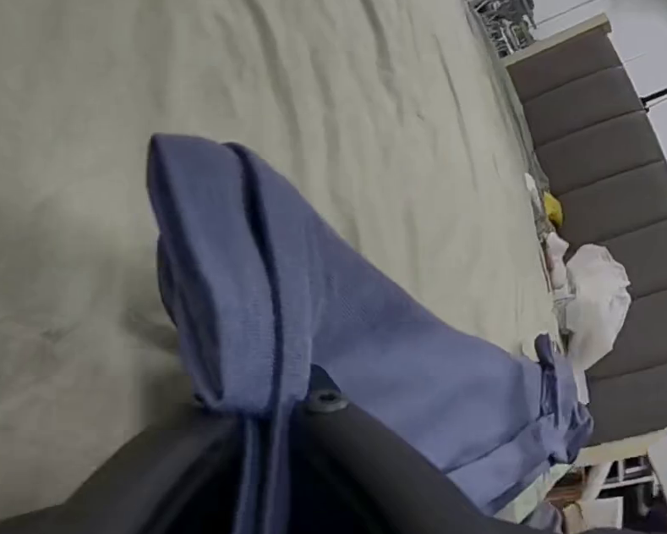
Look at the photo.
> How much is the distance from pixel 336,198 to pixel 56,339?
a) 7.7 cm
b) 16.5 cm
b
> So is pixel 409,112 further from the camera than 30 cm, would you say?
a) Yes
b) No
a
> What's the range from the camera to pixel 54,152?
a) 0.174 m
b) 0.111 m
b
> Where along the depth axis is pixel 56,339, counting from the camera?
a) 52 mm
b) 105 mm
b
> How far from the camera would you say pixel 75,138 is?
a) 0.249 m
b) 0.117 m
b
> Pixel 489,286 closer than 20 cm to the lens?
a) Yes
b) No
b
